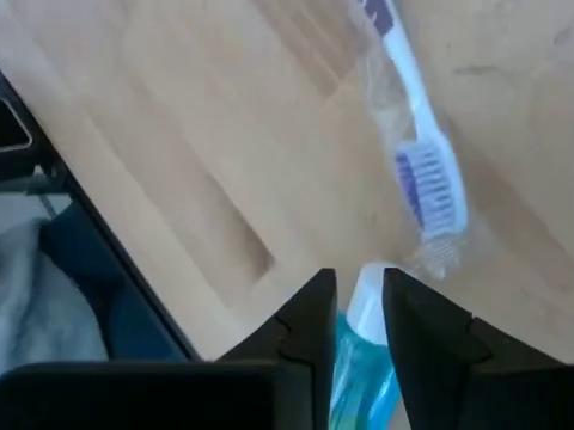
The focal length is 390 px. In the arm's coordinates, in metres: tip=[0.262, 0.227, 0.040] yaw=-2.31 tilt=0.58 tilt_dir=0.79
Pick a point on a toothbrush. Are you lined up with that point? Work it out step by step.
Toothbrush: pixel (429, 178)
Going straight down, the gripper lands at: (410, 238)
Gap right in the image ≈ 0.006 m
Gap up in the image ≈ 0.023 m
Image right, in the arm's axes = (cos(yaw), sin(yaw)) = (cos(-2.31), sin(-2.31)) = (-0.674, -0.739)
Image up, in the arm's axes = (-sin(yaw), cos(yaw)) = (0.739, -0.674)
Move = gap right × image right + gap up × image up = 0.006 × (-0.674, -0.739) + 0.023 × (0.739, -0.674) = (0.013, -0.020) m
Target = tip + move = (0.262, 0.227) + (0.013, -0.020) = (0.275, 0.207) m
Distance to move = √(0.013² + (-0.020)²) = 0.024 m
Lined up (within 0.02 m)? 0.024 ≥ 0.02, so no
